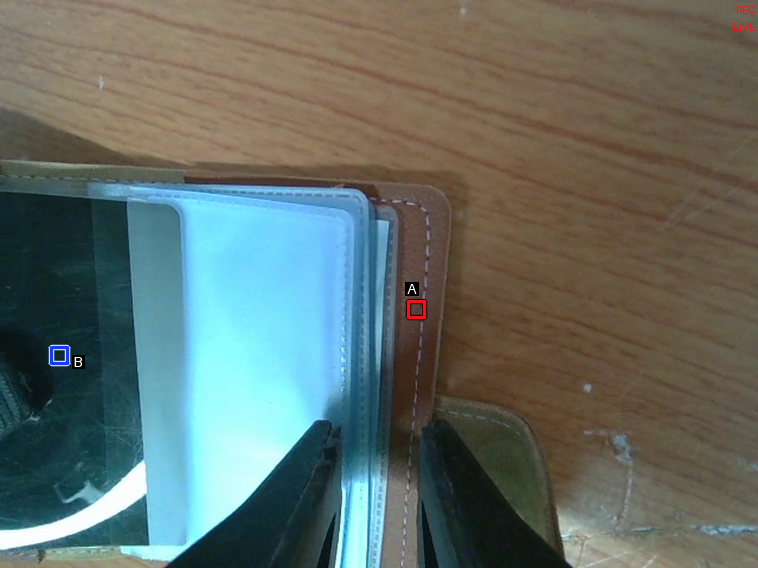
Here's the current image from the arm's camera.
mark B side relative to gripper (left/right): left
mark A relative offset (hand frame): right 1 cm, then up 3 cm, then forward 1 cm
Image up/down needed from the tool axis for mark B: up
